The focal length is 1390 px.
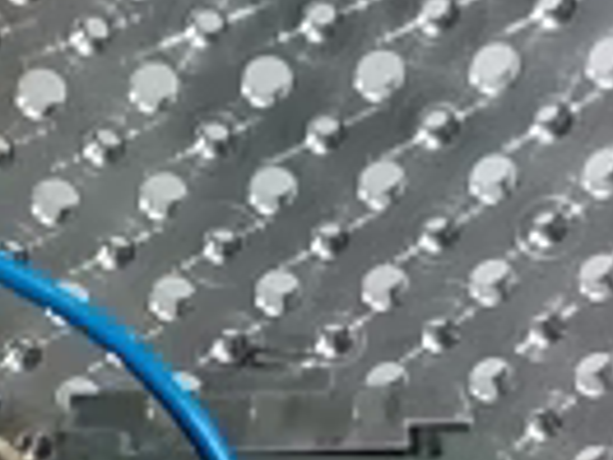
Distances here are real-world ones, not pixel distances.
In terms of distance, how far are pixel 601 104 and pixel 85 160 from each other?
92 millimetres

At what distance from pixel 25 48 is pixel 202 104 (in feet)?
0.106

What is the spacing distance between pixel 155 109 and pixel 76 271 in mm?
35

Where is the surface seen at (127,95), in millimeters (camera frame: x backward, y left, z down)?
(-249, 32, -24)

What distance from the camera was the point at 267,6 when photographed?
0.244 m

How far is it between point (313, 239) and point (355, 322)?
0.060ft

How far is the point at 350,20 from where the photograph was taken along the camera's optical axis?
0.245 metres

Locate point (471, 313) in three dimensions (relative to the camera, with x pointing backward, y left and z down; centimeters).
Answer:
(-26.4, -3.1, 1.6)

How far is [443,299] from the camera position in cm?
26.3

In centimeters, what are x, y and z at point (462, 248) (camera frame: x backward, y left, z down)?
(-25.9, -2.9, 0.3)

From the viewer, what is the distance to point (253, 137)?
252 millimetres

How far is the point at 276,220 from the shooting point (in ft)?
0.842

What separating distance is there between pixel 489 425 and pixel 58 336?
0.280ft

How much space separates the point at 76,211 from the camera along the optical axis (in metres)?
0.256

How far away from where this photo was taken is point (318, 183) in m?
0.255

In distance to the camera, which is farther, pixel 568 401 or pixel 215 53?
pixel 568 401

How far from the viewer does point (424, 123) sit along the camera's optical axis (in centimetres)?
25.2

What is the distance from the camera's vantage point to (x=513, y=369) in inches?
10.53

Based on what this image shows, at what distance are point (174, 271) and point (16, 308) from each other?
0.031 meters
